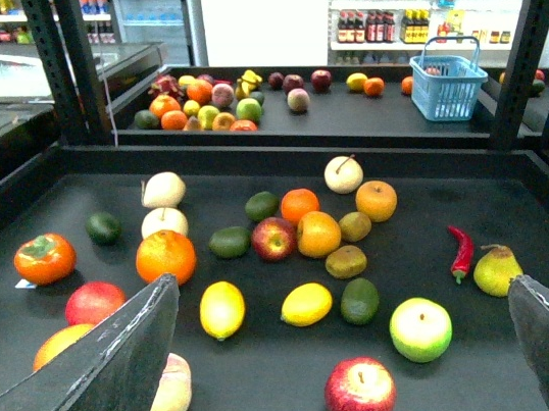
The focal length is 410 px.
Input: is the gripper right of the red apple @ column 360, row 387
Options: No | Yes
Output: No
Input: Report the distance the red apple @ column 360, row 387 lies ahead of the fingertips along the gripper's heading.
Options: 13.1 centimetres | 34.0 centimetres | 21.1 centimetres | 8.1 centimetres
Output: 21.1 centimetres
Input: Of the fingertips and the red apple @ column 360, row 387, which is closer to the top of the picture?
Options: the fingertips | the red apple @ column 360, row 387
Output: the fingertips
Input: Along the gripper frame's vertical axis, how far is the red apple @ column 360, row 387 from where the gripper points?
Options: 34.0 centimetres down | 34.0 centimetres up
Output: 34.0 centimetres down
